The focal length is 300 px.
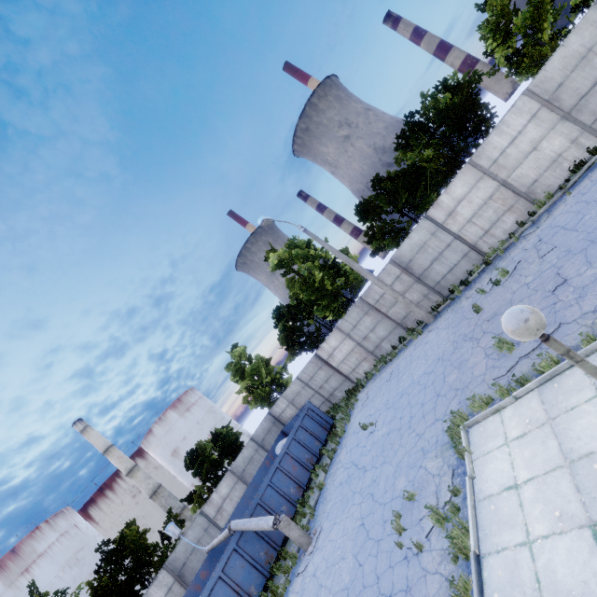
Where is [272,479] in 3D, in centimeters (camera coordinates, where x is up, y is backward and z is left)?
(-925, -1522, 131)

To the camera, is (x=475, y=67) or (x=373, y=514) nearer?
(x=373, y=514)

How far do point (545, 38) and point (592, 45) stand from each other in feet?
22.2

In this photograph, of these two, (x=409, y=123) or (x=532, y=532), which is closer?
(x=532, y=532)

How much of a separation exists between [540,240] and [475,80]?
11.1 meters

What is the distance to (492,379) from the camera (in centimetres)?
812

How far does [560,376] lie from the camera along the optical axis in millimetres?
6371

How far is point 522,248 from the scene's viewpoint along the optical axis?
1205 cm

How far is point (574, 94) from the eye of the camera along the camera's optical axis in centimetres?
1138

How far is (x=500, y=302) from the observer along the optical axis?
10711mm

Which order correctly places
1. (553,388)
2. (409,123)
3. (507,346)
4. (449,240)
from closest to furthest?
(553,388), (507,346), (449,240), (409,123)

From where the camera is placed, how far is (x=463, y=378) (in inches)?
381

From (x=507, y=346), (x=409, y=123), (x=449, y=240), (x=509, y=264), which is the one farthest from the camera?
(x=409, y=123)

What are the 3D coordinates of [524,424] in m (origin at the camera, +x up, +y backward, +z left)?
(-2.69, -6.36, -4.82)

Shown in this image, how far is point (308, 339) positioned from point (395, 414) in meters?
13.3

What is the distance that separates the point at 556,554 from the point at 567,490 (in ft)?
3.17

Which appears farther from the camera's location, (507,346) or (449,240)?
(449,240)

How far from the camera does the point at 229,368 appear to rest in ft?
92.1

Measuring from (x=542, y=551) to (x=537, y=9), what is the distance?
21.1 meters

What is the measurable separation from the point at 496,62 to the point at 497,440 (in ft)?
63.5

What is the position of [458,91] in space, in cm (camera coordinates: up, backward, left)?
(1204, -1739, -932)

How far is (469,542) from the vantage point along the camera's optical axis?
5684 millimetres

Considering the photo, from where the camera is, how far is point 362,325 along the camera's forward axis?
19.1 metres
